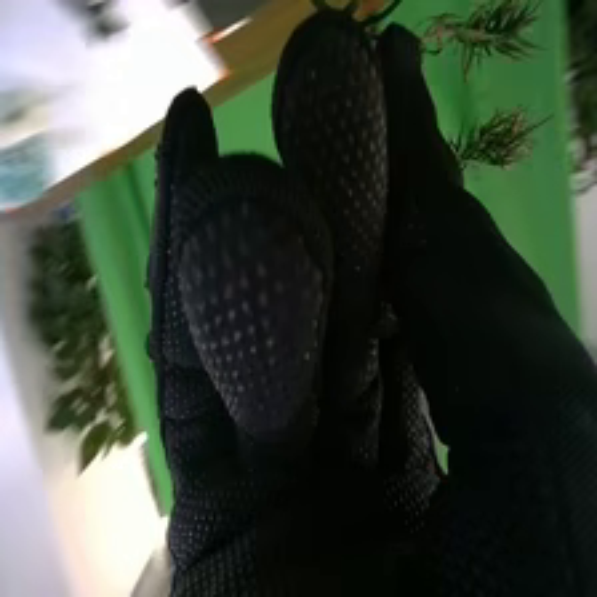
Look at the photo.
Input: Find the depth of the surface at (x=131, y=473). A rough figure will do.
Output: 317 centimetres
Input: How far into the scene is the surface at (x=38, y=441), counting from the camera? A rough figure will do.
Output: 240 centimetres
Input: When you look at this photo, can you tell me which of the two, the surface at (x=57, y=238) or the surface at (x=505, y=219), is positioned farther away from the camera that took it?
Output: the surface at (x=57, y=238)
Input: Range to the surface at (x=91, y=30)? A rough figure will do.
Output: 21 centimetres
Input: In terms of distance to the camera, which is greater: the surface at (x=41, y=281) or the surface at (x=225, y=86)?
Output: the surface at (x=41, y=281)
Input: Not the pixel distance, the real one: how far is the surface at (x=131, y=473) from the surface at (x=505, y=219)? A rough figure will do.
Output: 351 centimetres
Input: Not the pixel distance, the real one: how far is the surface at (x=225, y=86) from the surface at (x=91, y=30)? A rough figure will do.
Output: 17 centimetres
